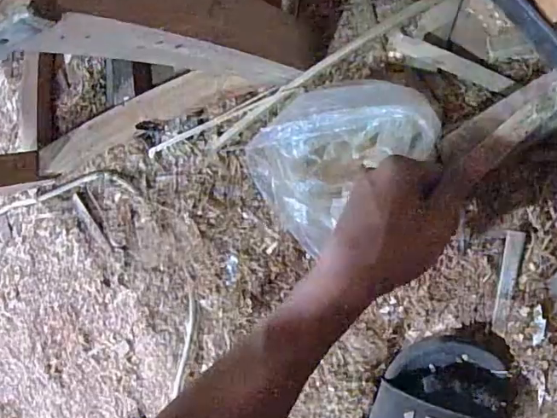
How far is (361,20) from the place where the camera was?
0.46 m

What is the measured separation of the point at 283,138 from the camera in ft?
1.36

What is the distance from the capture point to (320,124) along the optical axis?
399 millimetres

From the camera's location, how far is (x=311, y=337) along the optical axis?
11.99 inches

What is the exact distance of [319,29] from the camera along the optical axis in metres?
0.47

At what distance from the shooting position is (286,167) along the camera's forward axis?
17.54 inches

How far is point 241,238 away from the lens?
1.622ft

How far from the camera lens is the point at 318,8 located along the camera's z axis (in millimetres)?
474
